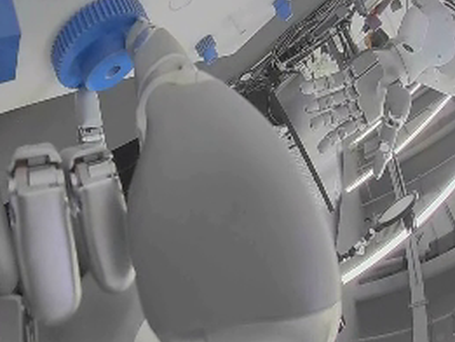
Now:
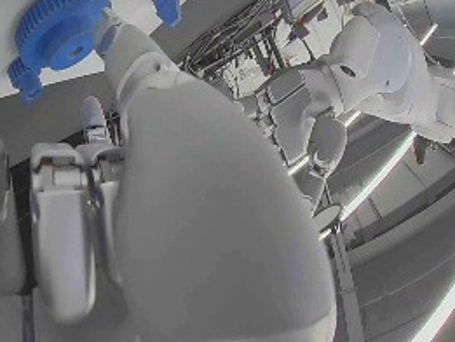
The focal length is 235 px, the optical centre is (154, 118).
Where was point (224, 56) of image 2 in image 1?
[305, 48]
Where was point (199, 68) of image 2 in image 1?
[283, 60]
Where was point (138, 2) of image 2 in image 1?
[266, 4]
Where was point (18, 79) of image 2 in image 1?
[205, 49]
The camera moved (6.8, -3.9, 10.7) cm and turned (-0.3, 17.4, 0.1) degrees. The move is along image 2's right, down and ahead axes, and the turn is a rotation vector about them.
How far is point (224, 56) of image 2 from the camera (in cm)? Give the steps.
In image 1: (305, 48)
Lens distortion: too large to triangulate
Estimated depth ~ 68.1 cm
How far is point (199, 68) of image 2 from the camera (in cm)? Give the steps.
In image 1: (283, 60)
Lens distortion: too large to triangulate
Estimated depth ~ 76.0 cm
